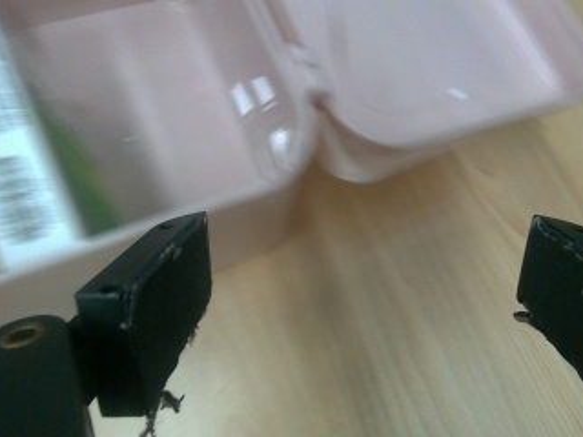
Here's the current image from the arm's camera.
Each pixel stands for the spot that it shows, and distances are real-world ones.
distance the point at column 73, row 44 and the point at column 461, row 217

Roughly 29.2 cm

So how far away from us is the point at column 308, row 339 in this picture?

Roughly 23.7 cm

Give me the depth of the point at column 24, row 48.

Roughly 28.0 cm

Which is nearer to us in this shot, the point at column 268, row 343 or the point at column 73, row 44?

The point at column 268, row 343

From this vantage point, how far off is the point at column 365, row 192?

Roughly 26.6 cm

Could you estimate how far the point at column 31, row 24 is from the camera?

Roughly 28.5 cm

